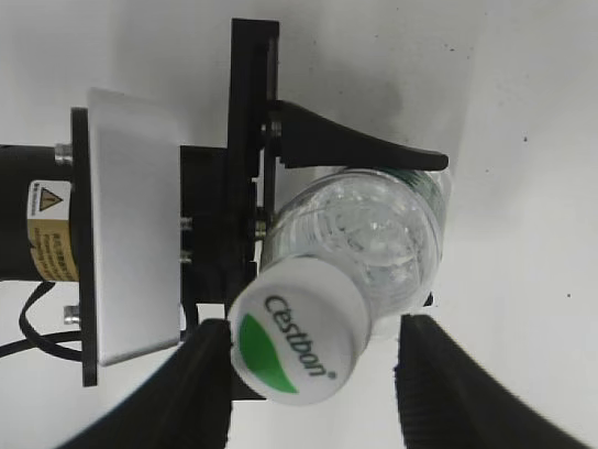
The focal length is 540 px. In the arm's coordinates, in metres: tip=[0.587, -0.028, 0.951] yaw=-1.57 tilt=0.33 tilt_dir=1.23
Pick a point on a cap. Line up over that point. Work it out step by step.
Cap: at (298, 341)
Where the gripper would land: (315, 355)
Error right in the image ≈ -0.003 m
Error up in the image ≈ 0.006 m
Image right, in the arm's axes = (cos(yaw), sin(yaw)) = (cos(-1.57), sin(-1.57)) = (0.001, -1.000)
Image up, in the arm's axes = (-sin(yaw), cos(yaw)) = (1.000, 0.001)
Move = error right · image right + error up · image up = -0.003 · (0.001, -1.000) + 0.006 · (1.000, 0.001) = (0.006, 0.003) m
Goal = tip + move = (0.587, -0.028) + (0.006, 0.003) = (0.593, -0.025) m
Length of the move = √(0.006² + 0.003²) = 0.007 m
Lined up to begin with (within 0.02 m)? 0.007 < 0.02, so yes
